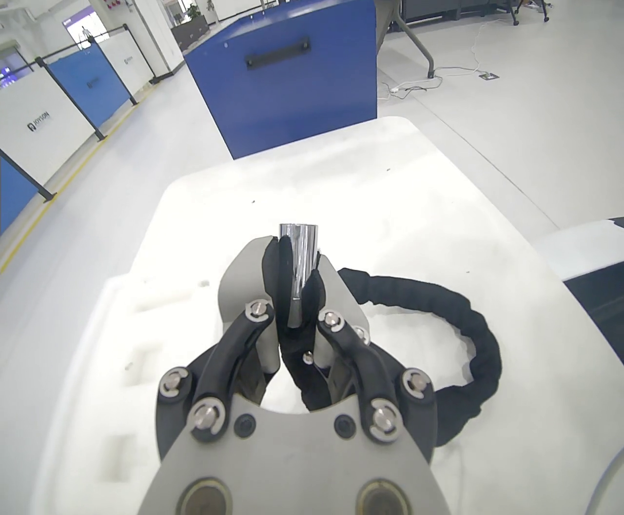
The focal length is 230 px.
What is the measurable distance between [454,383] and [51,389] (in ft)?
5.436

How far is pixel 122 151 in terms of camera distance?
2.749m

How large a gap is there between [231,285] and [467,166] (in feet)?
5.305

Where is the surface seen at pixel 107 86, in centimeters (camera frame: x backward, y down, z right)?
(-351.8, -287.5, -312.9)

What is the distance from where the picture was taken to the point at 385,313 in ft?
0.855

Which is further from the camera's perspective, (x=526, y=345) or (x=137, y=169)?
(x=137, y=169)

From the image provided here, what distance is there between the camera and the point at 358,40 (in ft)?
1.482

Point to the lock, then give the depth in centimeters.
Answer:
(298,252), 11.3 centimeters

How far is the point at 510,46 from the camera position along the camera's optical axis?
212.4 cm

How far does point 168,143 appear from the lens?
8.204ft

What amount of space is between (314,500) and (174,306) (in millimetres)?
307

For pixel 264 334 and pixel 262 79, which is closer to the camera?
pixel 264 334

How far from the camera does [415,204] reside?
0.351 m

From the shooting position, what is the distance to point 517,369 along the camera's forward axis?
0.649 ft

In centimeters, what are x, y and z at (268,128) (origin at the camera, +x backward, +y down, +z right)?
(-58.5, -33.8, -7.7)

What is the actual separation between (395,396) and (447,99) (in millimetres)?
2407

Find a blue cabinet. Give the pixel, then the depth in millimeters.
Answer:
[292,73], 496 millimeters

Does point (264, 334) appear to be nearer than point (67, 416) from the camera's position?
Yes

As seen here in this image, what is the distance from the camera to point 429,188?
0.364 meters
